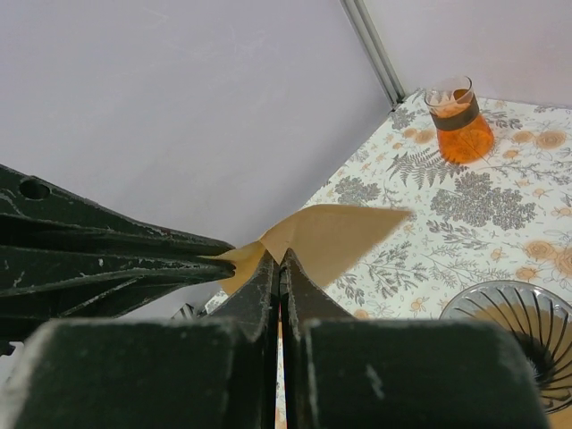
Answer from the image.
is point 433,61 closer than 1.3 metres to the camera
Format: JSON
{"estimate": true}
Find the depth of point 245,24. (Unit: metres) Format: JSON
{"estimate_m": 0.654}
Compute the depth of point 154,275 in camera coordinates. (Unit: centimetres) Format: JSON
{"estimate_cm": 14.7}
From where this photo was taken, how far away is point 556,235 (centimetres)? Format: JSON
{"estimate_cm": 45.9}
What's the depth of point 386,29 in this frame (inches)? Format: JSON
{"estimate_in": 29.1}
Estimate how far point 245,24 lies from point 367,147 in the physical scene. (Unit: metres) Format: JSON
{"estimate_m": 0.361}
